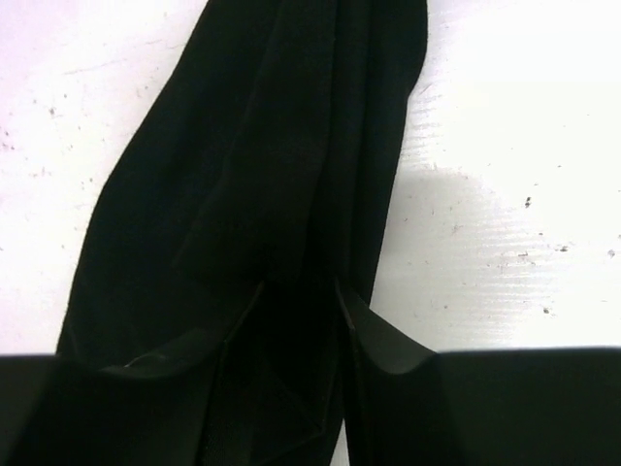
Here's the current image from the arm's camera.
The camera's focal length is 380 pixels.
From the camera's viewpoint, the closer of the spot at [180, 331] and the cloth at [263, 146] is the cloth at [263, 146].
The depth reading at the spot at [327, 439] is 16.7 cm.
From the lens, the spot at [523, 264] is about 13.7 cm away.
